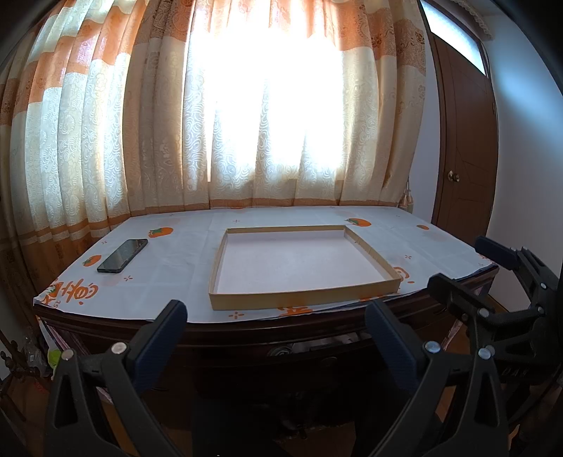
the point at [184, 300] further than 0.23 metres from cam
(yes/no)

Yes

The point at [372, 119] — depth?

About 0.665 metres

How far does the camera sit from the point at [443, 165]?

About 0.866 metres

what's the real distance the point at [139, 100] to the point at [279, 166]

About 0.574 metres

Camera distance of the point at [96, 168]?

About 0.560 metres

